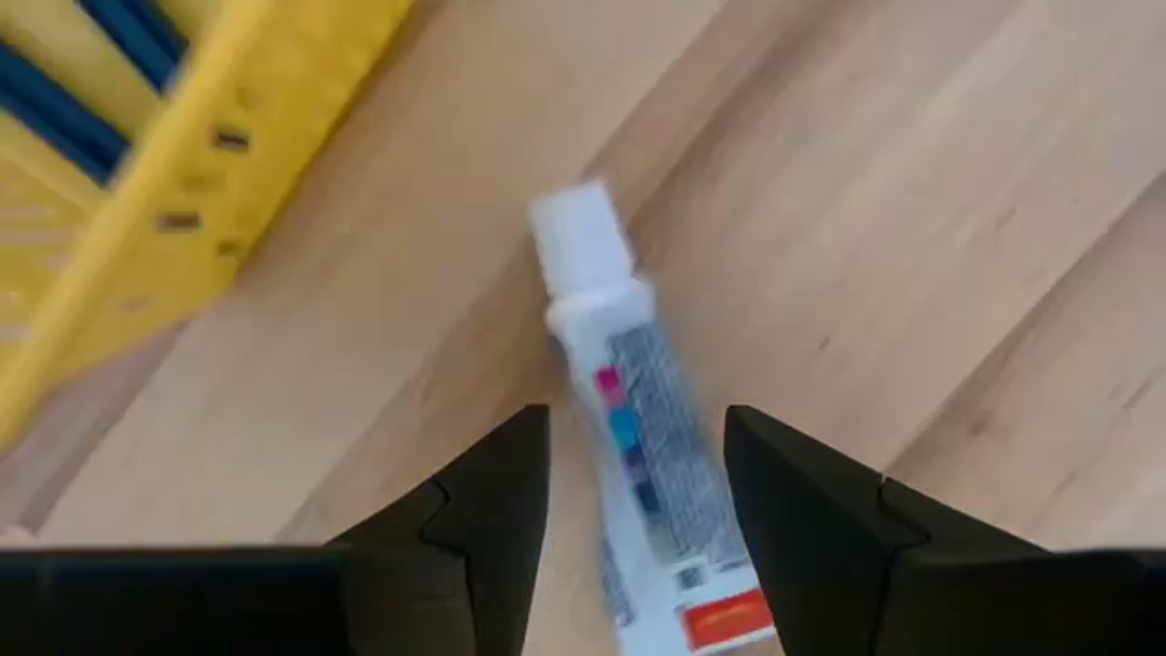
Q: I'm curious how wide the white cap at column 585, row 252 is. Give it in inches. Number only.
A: 0.6
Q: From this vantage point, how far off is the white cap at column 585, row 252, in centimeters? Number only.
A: 10.7
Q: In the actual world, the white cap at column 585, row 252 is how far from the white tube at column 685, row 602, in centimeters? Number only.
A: 7.6
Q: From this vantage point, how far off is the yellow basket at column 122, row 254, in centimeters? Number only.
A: 7.4
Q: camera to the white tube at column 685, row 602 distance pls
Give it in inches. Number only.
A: 4.9
